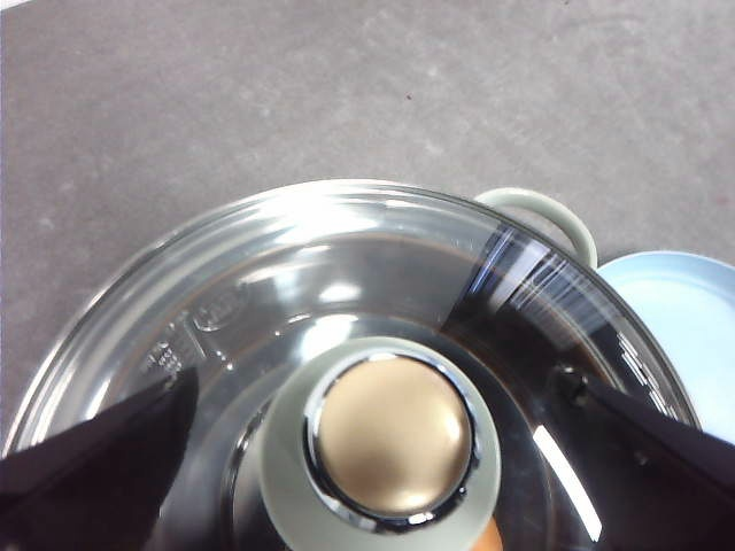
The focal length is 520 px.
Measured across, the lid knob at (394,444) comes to 4.0 cm.
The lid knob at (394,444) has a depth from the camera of 13.7 cm.
